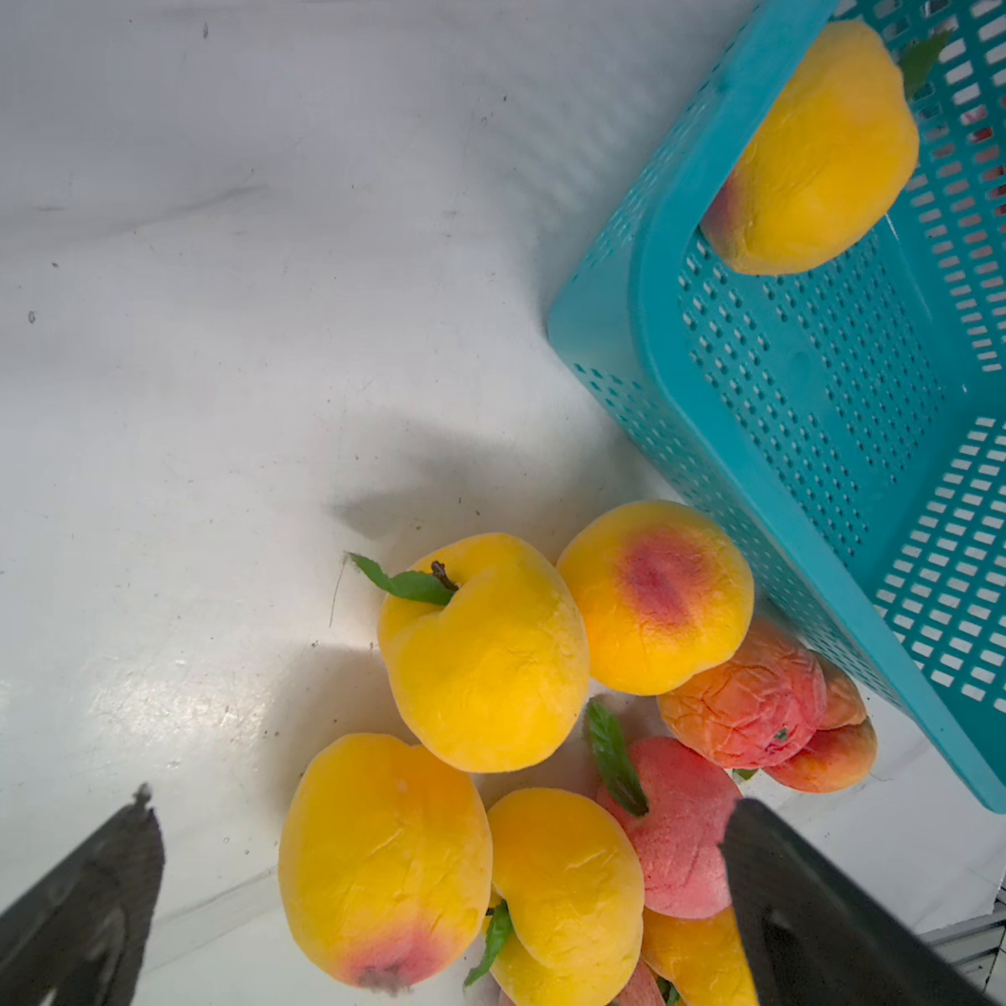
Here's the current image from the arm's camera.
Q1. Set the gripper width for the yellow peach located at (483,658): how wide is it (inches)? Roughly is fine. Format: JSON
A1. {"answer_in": 3}

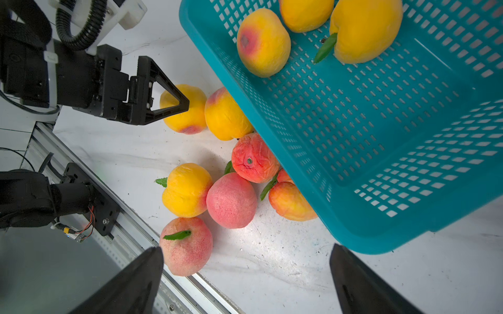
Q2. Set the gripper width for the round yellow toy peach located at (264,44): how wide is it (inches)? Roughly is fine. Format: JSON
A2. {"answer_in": 3}

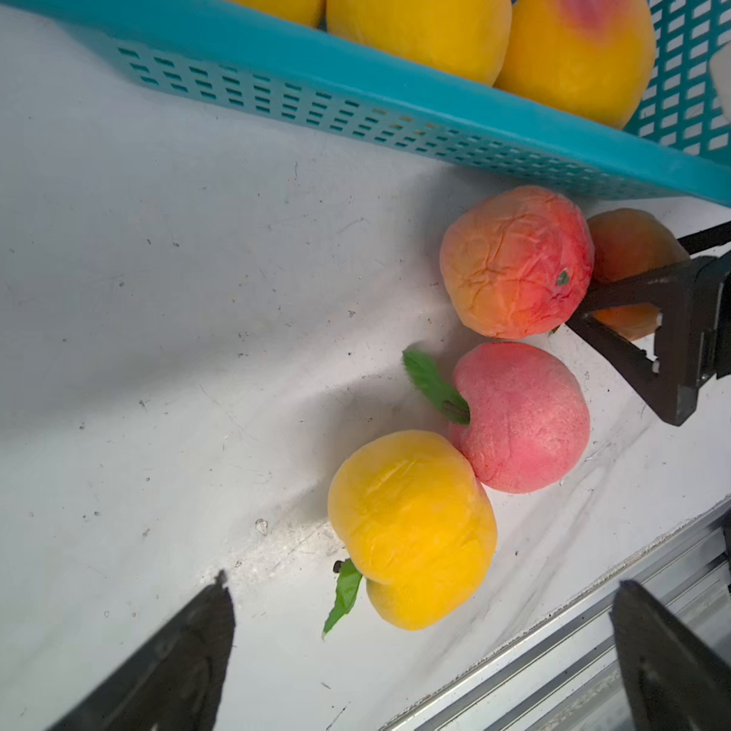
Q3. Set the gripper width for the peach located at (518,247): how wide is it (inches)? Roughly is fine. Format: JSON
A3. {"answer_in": 3}

